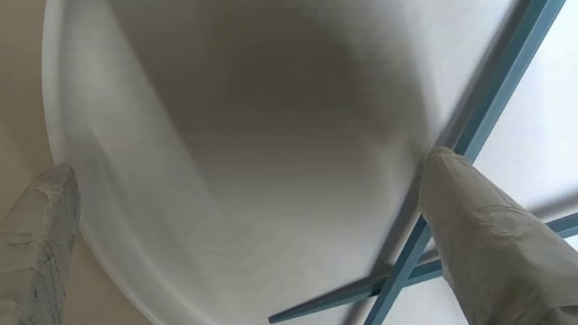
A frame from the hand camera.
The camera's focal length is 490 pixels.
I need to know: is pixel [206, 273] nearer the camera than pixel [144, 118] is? No.
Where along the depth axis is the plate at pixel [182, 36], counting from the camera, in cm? 13.9 centimeters.
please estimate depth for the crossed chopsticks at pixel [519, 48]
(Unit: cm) 14.3 centimeters.
